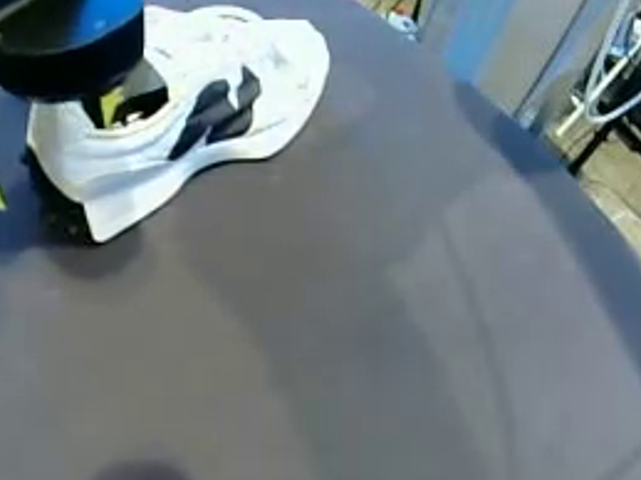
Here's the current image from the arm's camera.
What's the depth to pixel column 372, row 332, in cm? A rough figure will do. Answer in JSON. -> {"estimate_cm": 37}
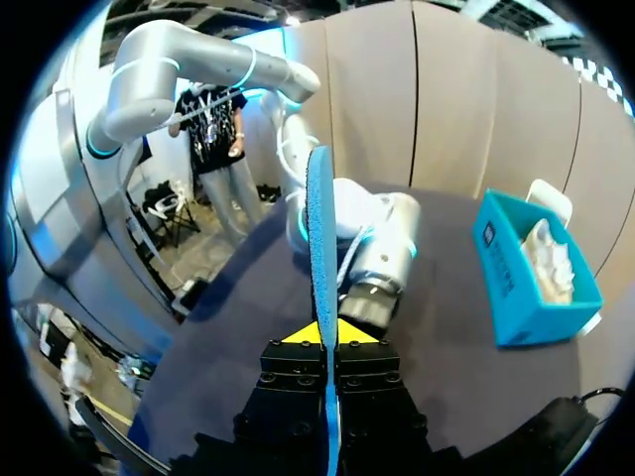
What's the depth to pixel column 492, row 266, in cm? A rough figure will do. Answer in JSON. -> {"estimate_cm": 37}
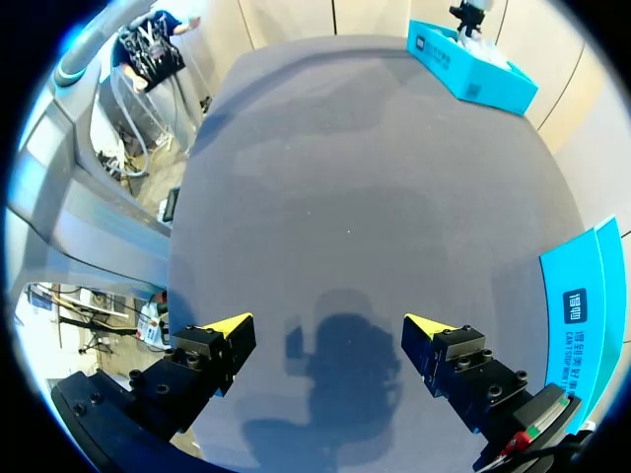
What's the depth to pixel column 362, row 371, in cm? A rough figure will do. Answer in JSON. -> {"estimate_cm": 21}
